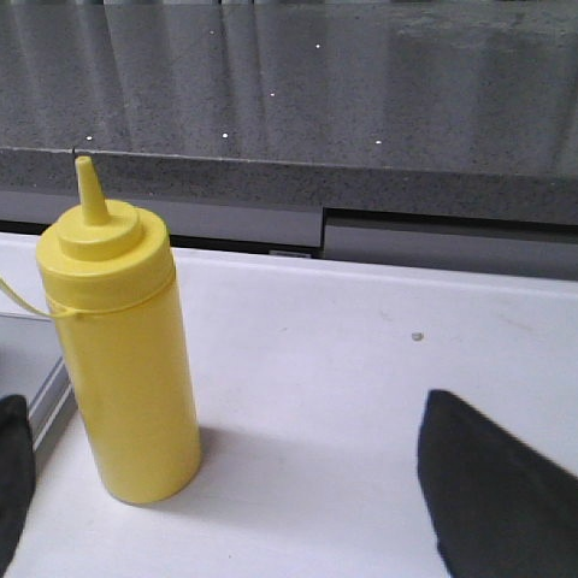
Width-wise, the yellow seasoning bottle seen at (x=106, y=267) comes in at 5.9 centimeters.
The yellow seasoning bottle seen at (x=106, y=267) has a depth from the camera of 25.2 centimeters.
